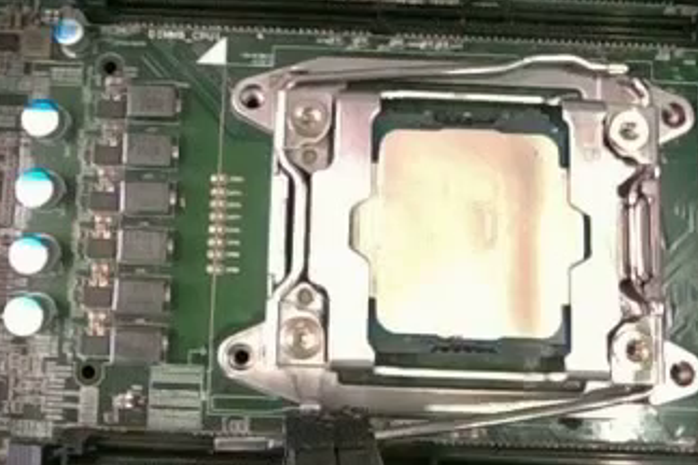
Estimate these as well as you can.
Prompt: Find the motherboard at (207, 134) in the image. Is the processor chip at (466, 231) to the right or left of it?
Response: Right

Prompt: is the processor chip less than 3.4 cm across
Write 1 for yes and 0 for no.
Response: 0

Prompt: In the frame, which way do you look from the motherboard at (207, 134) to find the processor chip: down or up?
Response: Down

